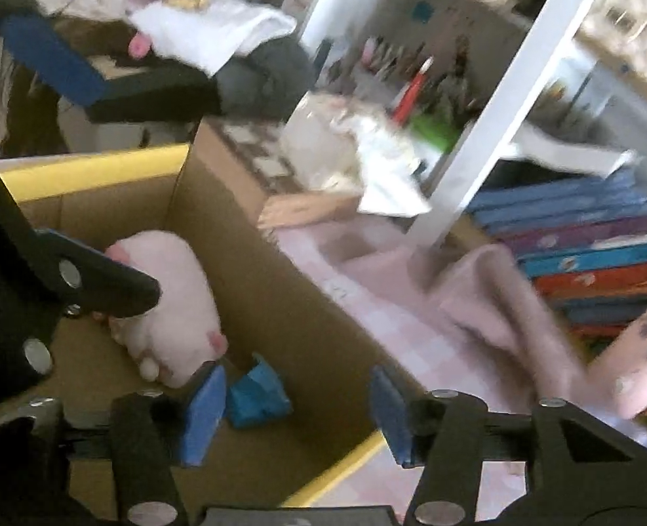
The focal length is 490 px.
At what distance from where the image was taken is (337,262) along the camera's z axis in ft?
1.664

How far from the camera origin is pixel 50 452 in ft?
0.217

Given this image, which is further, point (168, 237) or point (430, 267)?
point (430, 267)

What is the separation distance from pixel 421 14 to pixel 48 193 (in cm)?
82.7

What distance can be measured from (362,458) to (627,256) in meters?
0.456

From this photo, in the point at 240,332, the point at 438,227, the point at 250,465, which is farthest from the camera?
the point at 438,227

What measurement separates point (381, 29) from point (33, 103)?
2.110 ft

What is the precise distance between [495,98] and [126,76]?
0.470 m

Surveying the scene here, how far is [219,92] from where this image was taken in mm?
641

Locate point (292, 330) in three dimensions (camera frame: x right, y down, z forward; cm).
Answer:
(-1.9, 4.2, 30.1)

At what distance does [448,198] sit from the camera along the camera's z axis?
1.868 ft

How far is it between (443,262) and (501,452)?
1.530 ft

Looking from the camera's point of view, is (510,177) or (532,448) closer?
(532,448)

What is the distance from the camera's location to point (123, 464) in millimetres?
66

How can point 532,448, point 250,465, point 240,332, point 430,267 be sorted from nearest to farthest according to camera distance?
point 532,448 → point 250,465 → point 240,332 → point 430,267

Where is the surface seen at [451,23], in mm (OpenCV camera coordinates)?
(246, -447, 820)

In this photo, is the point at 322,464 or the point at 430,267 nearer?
the point at 322,464

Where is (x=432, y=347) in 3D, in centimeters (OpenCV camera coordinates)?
(11.0, 8.5, 47.7)

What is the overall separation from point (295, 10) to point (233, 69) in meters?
0.288

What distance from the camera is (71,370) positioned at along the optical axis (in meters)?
0.289

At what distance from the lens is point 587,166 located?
485mm

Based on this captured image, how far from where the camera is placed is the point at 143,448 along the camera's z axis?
0.072 meters

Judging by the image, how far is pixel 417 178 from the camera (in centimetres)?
64.8
